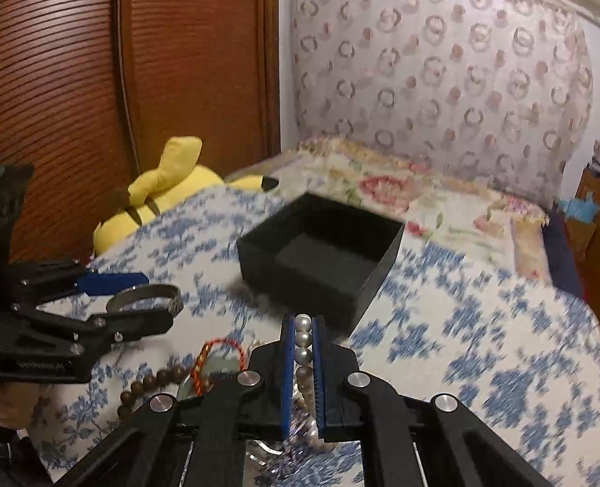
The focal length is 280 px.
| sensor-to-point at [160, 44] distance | 67.5 centimeters. |
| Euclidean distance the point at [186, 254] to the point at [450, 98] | 198.9 centimeters. |
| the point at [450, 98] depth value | 156.2 centimeters. |
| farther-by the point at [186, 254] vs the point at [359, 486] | 20.8 centimeters. |
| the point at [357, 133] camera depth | 206.3 centimeters. |
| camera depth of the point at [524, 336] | 21.8 centimeters. |
